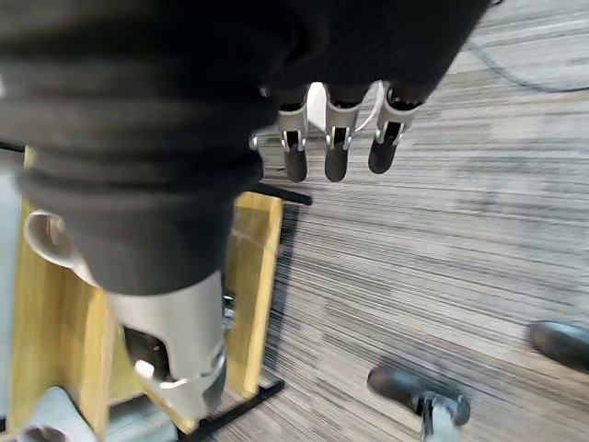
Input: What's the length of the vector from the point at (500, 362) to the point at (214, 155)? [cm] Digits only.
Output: 65.8
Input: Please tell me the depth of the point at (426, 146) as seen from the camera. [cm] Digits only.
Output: 62.9
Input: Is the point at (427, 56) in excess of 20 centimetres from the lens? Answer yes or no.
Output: no
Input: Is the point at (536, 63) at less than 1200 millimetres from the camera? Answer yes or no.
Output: yes
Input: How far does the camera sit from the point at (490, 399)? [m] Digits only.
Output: 0.514
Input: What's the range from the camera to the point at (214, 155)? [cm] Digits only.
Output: 5.4
